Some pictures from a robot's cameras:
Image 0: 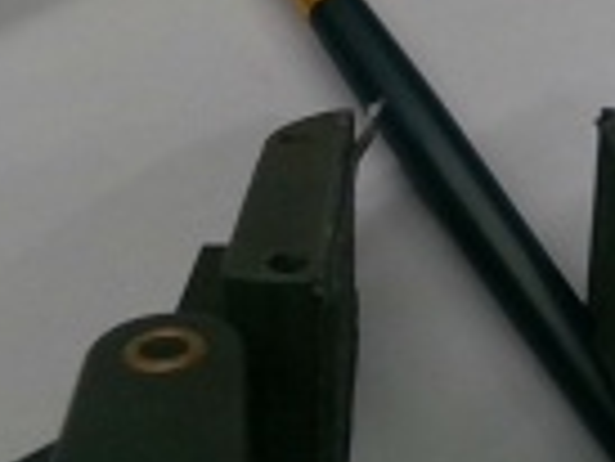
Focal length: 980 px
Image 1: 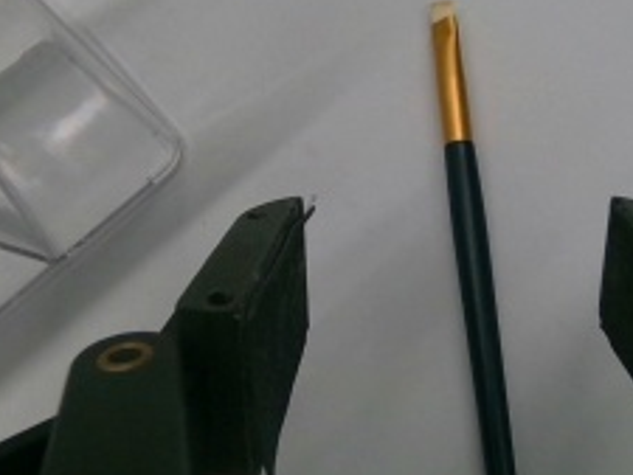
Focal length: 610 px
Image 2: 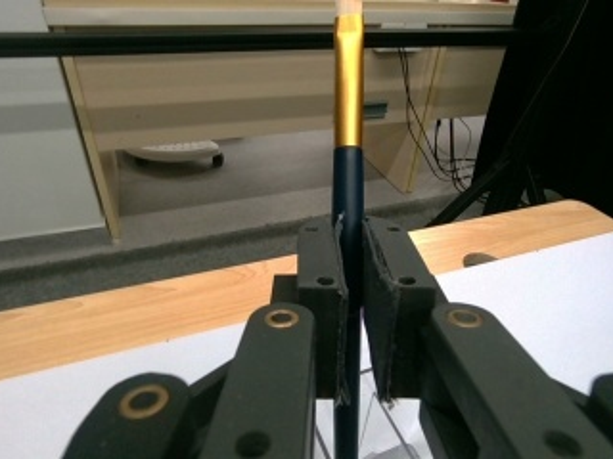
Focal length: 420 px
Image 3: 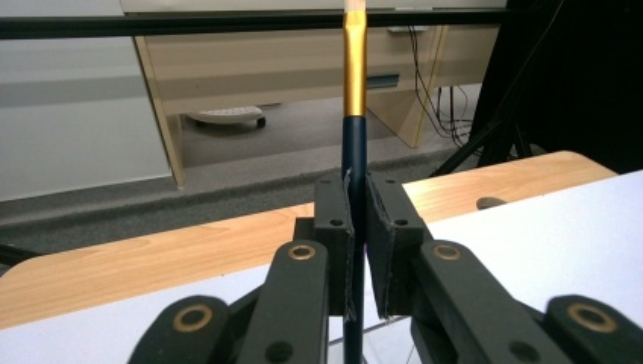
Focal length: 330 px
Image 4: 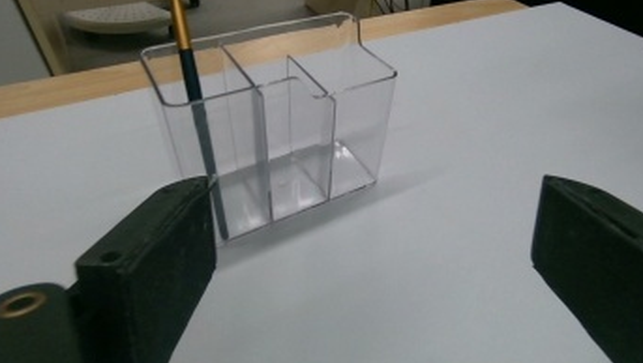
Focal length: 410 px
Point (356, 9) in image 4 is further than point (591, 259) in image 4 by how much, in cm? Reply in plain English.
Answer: I'd say 163.5 centimetres.
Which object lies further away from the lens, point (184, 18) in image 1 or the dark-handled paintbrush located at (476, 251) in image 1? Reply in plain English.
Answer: point (184, 18) in image 1
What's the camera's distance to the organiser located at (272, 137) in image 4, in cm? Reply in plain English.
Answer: Somewhere near 21.1 centimetres.
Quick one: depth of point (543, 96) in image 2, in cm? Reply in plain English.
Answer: It's 125.5 centimetres away.
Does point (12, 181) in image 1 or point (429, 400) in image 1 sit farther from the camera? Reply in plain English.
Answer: My answer is point (12, 181) in image 1.
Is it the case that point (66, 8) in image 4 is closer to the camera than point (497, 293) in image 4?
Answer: Nope.
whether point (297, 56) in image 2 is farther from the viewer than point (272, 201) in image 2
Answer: Nope.
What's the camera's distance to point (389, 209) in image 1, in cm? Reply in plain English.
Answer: About 14.9 centimetres from the camera.
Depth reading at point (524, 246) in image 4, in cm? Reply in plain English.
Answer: Close to 25.1 centimetres.
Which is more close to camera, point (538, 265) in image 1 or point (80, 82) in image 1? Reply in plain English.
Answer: Point (538, 265) in image 1, it seems.
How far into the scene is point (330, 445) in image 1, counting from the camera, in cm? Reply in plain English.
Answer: About 13.9 centimetres.
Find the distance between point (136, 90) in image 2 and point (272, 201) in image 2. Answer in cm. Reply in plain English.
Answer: 63.6 centimetres
